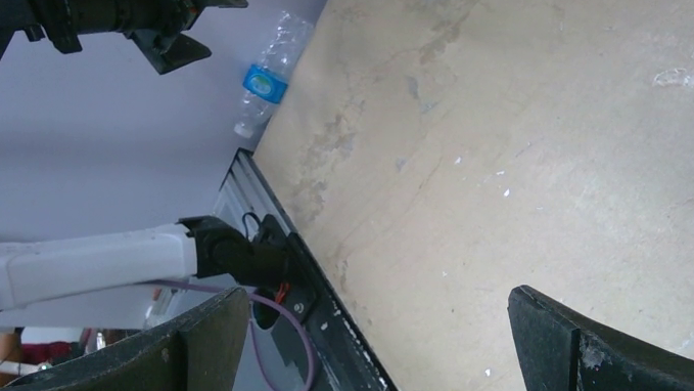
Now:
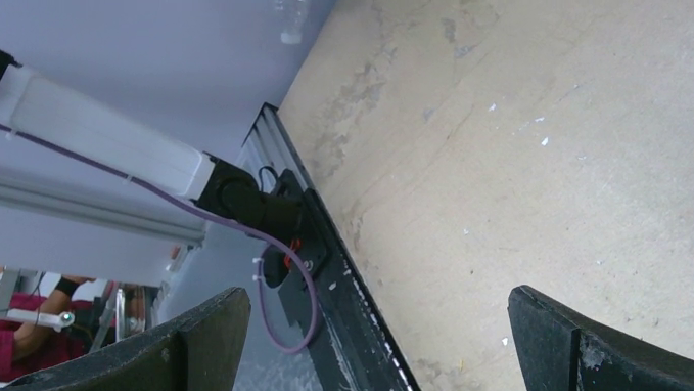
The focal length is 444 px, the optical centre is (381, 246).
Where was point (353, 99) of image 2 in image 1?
[327, 148]
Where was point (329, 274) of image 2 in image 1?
[320, 315]
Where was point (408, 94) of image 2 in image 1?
[379, 145]
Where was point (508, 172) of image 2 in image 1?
[477, 220]
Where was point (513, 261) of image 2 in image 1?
[488, 300]
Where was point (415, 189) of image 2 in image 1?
[394, 235]
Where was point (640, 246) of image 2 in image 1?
[593, 285]
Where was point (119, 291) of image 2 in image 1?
[98, 335]
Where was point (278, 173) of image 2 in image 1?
[260, 218]
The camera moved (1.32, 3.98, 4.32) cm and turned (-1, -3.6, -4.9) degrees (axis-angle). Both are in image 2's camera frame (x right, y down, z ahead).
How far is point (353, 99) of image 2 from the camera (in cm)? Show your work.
In image 1: (327, 148)
Lens distortion: small
Without the rotation = (327, 148) rotated by (1, 3.6, 4.9) degrees = (364, 137)
Disparity in y = 137 - 99 = 38 px
Pixels from centre = 137 - 246 = -109 px
Depth = (focal length × move down - pixels from centre × move ahead) / disparity = (444 × 3.98 - (-109) × 4.32) / 38 = (1767.12 - (-470.88)) / 38 = 2238 / 38 = 58.9 cm
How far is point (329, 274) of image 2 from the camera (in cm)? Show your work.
In image 1: (320, 315)
Lens distortion: small
Without the rotation = (320, 315) rotated by (1, 3.6, 4.9) degrees = (343, 302)
Disparity in y = 302 - 274 = 28 px
Pixels from centre = 302 - 246 = 56 px
Depth = (focal length × move down - pixels from centre × move ahead) / disparity = (444 × 3.98 - 56 × 4.32) / 28 = (1767.12 - 241.92) / 28 = 1525.2 / 28 = 54.5 cm
